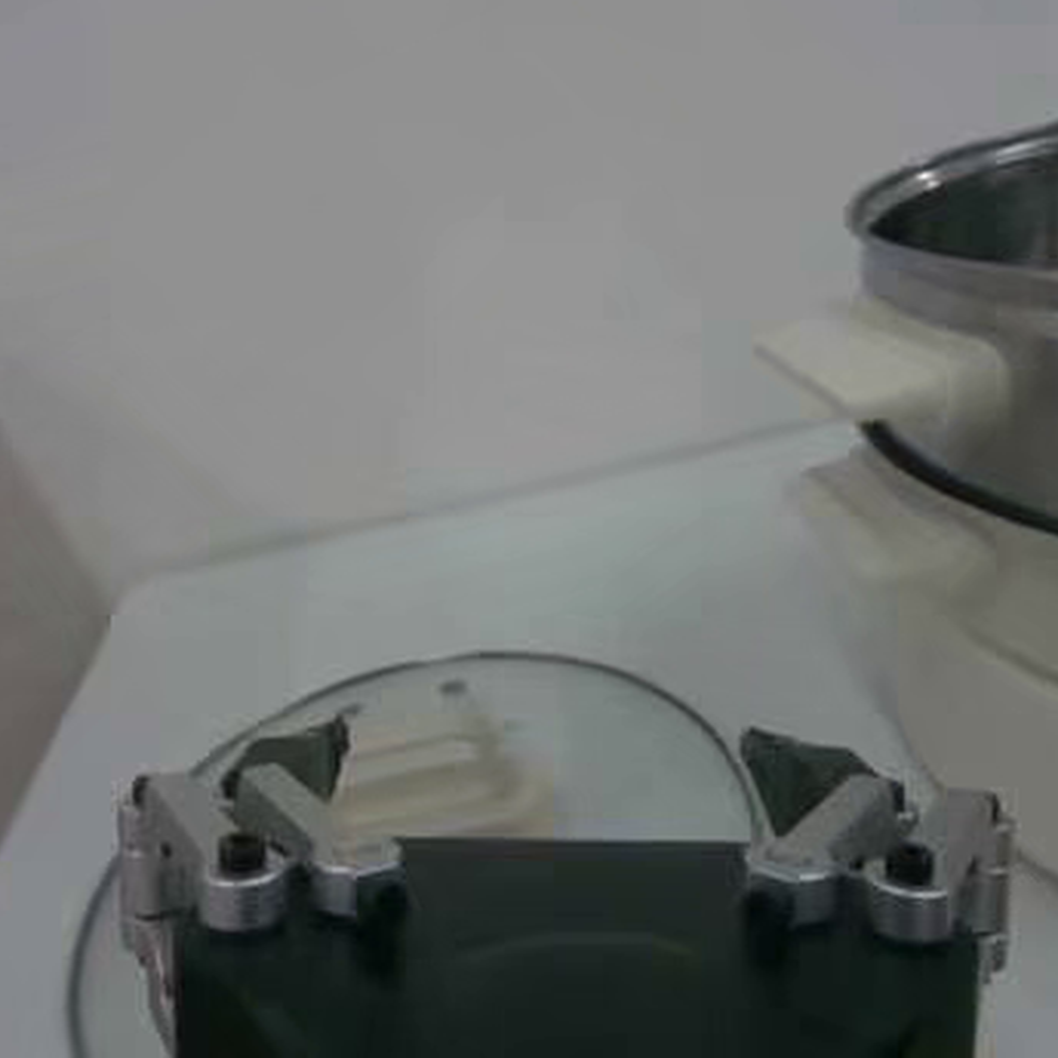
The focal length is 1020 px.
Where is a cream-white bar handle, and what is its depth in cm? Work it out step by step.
Location: (890, 367)
Edges: (770, 361), (1001, 361)
Apparent size = 1001 - 770 = 231 px
Physical size ≈ 7.0 cm
Distance = focal length * physical size / apparent size = 1020 * 7.0 / 231 = 30.9 cm
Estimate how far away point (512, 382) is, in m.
0.695
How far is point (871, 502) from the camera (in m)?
0.345
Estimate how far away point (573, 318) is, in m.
0.681
